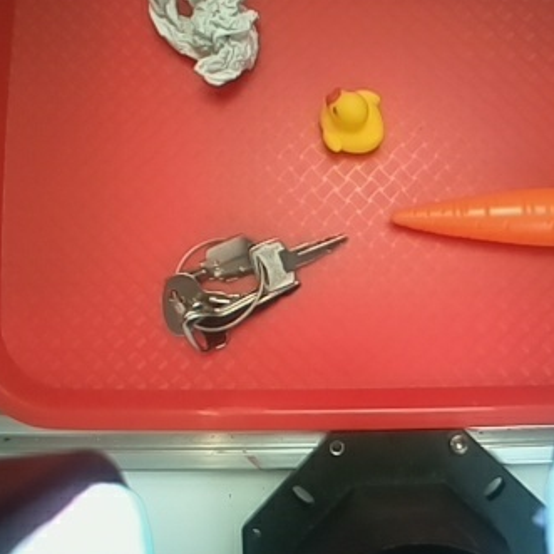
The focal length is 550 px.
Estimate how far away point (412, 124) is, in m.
0.29
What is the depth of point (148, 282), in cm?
28.0
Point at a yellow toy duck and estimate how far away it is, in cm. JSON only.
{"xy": [353, 123], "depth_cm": 26.5}
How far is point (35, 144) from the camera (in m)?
0.28
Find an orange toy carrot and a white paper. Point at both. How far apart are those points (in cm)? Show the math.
Orange toy carrot: pixel (516, 218), depth ≈ 26.8 cm
White paper: pixel (201, 20), depth ≈ 25.6 cm
Difference in the image plane ≈ 17.7 cm
Depth difference = 26.8 - 25.6 = 1.2 cm
Total distance = √(difference in the image plane² + depth difference²) = √(17.7² + 1.2²) = 17.7 cm
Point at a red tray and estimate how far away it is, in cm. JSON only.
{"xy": [516, 352], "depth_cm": 28.3}
